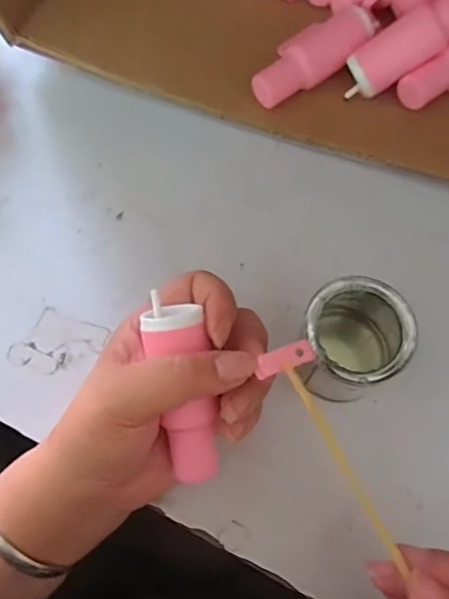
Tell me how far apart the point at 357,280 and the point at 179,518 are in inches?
6.12

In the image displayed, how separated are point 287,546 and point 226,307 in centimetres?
13.4

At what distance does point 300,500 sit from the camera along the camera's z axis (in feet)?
0.892

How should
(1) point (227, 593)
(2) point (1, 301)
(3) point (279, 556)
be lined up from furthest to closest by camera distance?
(1) point (227, 593)
(2) point (1, 301)
(3) point (279, 556)

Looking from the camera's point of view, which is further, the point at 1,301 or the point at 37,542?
the point at 1,301

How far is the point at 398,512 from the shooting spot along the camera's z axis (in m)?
0.265

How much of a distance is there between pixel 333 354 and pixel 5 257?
0.218 meters

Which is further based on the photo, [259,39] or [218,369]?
[259,39]

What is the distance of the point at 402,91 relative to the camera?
316 millimetres

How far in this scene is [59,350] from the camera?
0.299 metres

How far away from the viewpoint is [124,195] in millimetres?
332

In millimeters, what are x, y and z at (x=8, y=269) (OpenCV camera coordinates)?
(-137, -19, 319)

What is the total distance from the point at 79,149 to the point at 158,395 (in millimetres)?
206

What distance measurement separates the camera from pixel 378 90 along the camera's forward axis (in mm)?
323

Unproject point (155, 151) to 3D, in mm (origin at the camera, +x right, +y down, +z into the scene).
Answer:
(-46, -98, 337)

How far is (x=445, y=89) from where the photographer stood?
0.318m

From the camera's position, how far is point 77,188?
33.4cm

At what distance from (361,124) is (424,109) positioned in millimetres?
39

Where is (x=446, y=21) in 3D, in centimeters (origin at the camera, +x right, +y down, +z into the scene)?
(12.9, -16.2, 29.5)

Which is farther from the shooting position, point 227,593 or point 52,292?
point 227,593

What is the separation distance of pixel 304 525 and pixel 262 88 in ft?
0.853

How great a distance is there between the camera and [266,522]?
0.270 meters

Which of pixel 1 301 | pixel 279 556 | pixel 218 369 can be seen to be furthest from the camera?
pixel 1 301
